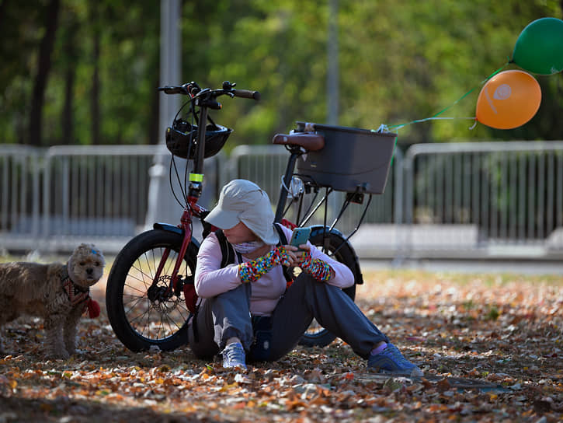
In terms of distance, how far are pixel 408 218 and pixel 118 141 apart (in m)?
39.7

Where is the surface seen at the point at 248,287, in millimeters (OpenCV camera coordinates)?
(-189, 439, 8921)

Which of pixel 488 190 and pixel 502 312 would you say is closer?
pixel 502 312

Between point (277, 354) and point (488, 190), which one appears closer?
point (277, 354)

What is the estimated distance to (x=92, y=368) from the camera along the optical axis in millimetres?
9088

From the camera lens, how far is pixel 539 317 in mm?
14411

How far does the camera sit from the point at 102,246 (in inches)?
1015

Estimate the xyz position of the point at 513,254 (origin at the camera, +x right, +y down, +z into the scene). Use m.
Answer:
(3.68, 0.68, 24.41)

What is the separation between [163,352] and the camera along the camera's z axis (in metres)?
10.2

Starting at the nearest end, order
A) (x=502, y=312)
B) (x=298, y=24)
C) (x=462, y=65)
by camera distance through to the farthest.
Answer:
(x=502, y=312) < (x=462, y=65) < (x=298, y=24)

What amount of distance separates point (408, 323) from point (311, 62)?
47.2m

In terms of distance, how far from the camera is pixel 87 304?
10002mm

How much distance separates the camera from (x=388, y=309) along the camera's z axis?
52.7ft

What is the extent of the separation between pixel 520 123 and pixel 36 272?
3902 mm

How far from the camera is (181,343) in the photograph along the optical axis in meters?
10.4

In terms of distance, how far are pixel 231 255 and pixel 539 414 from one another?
2383 millimetres

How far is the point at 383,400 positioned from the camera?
24.9 ft

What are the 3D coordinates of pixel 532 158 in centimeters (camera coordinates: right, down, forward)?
(394, -84, 2418)

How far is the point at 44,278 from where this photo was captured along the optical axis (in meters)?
9.99

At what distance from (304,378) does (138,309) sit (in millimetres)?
5662

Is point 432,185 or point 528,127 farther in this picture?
point 528,127

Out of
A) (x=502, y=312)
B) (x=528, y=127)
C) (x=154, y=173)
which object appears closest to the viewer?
(x=502, y=312)

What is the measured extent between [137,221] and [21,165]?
2194mm
